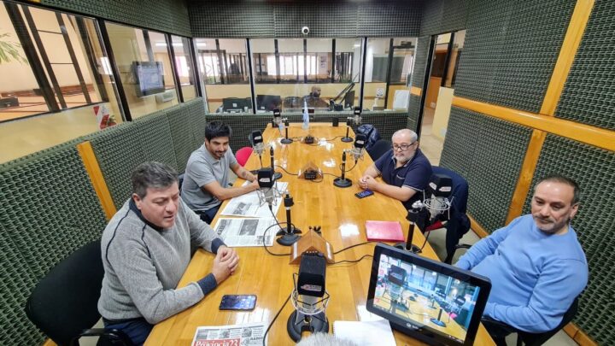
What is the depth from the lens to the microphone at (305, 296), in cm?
100.4
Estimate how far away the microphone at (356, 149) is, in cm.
264.1
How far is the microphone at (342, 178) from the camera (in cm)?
240.6
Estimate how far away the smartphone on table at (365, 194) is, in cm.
223.3
